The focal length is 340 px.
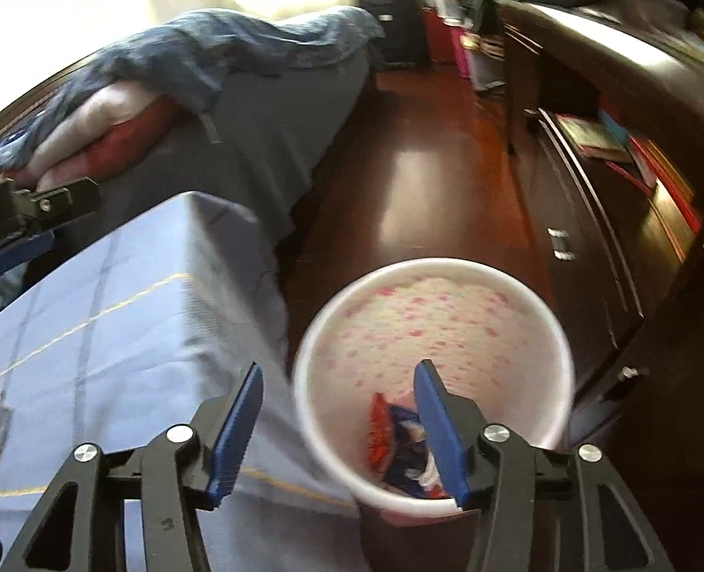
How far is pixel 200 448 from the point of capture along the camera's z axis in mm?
68

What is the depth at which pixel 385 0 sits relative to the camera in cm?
179.0

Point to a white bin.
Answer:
(433, 338)

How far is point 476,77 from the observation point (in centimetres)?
160.0

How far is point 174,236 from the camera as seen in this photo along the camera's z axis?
299 millimetres

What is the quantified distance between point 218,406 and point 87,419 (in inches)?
7.28

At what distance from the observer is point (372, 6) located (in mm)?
1847

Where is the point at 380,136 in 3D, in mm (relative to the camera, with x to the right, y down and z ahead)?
(140, -697, 1466)

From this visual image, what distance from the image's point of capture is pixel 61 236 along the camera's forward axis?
0.705 m

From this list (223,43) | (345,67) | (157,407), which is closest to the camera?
(157,407)

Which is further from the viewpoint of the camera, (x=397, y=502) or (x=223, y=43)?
(x=223, y=43)

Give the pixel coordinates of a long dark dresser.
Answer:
[644,212]

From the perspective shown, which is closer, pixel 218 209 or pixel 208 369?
pixel 208 369

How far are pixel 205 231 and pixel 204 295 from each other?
0.447 feet

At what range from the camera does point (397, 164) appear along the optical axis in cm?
127.7

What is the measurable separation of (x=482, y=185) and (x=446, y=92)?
1.052m

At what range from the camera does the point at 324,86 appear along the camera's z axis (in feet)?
3.470

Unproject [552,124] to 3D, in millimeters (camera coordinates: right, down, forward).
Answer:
(449, -354, 587)

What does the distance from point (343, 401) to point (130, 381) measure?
22.2 cm
